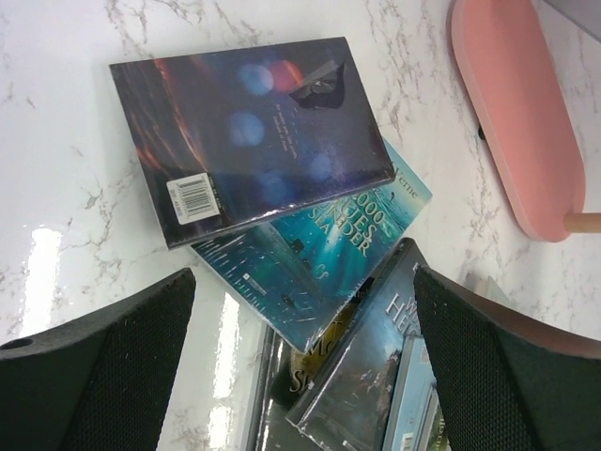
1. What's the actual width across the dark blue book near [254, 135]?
roughly 0.150 meters
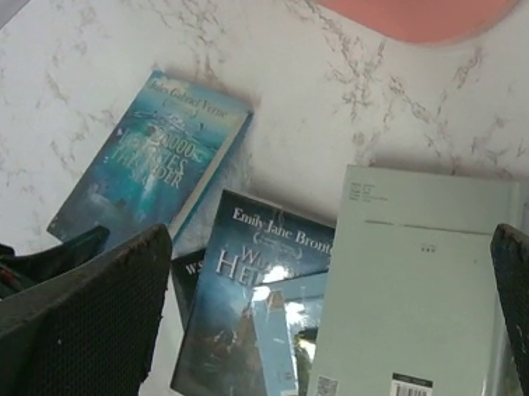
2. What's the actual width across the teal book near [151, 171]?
roughly 0.186 meters
